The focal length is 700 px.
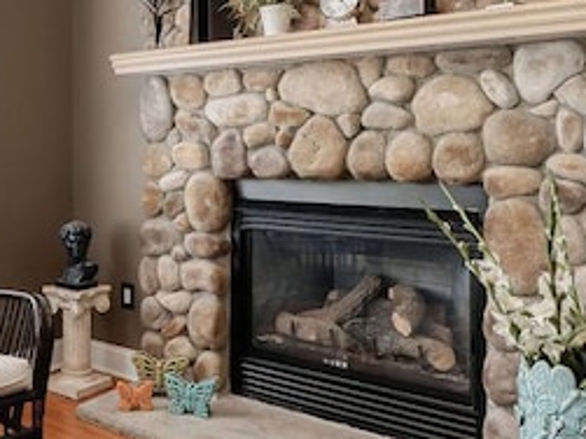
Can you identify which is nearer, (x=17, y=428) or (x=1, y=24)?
(x=17, y=428)

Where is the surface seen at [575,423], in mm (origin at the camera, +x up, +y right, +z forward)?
(-537, 723, 2228)

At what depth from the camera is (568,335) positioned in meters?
2.26

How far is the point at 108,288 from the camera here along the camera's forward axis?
134 inches

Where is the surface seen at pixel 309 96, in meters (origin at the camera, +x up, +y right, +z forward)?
(0.51, 0.05, 2.95)

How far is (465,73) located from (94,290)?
1.91 metres

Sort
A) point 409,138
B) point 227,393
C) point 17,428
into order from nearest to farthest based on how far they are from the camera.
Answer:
point 17,428 → point 409,138 → point 227,393

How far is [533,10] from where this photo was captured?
2338 mm

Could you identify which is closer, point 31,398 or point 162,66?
point 31,398

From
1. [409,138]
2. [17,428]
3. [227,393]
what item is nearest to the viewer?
[17,428]

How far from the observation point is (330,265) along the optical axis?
126 inches

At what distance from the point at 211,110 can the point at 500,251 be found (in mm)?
1303

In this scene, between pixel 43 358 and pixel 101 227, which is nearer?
pixel 43 358

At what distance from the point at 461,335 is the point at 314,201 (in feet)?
2.42

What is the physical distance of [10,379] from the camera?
2.14m

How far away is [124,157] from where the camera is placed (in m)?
3.58

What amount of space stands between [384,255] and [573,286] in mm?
894

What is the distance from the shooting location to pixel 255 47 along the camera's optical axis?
2809 millimetres

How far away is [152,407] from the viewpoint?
312cm

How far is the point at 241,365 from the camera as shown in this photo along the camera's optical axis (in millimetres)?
3334

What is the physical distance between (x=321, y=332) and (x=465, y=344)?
0.58 metres

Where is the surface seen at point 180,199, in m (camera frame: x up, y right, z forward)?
(0.09, -0.53, 3.29)

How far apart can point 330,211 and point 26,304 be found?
131cm
